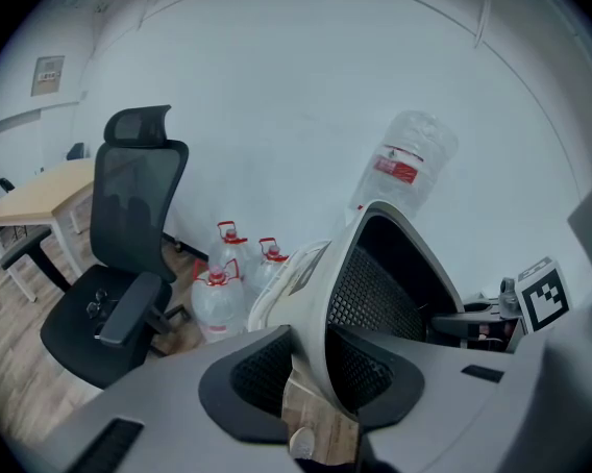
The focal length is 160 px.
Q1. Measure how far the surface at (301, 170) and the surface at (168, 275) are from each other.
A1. 30.8 in

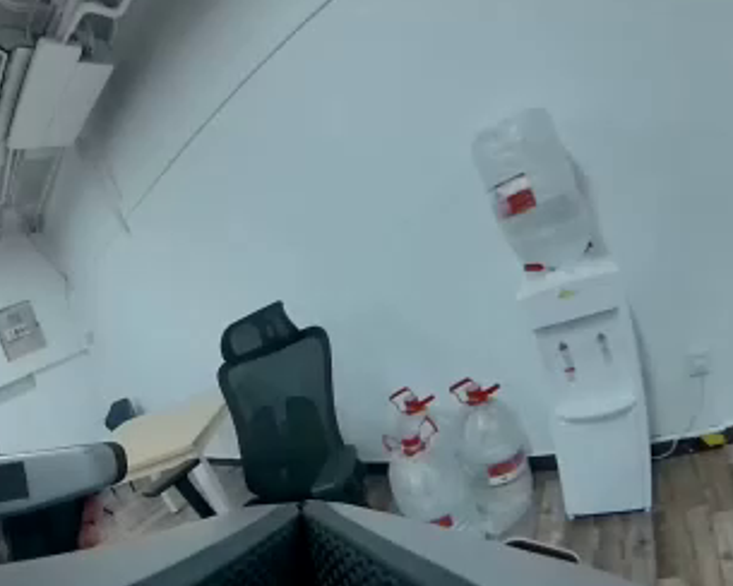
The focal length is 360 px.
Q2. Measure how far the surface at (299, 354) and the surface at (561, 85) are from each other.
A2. 50.8 in

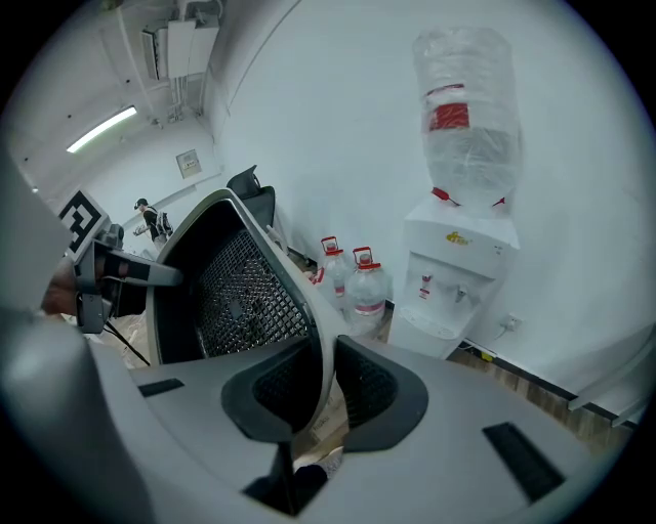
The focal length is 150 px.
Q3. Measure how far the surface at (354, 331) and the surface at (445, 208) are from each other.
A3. 35.7 in

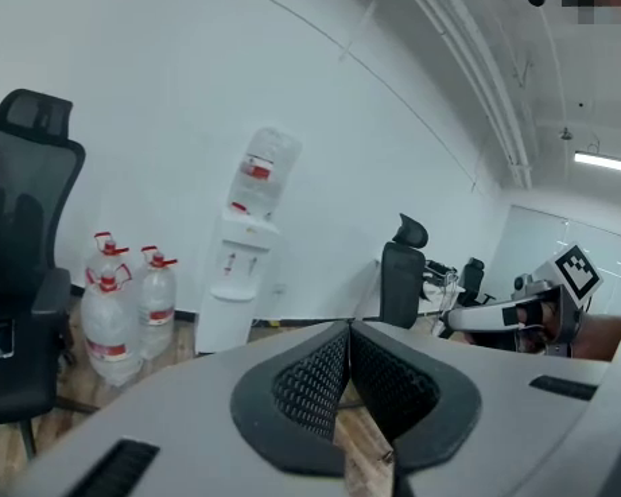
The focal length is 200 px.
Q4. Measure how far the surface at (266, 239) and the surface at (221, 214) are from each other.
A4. 9.8 in

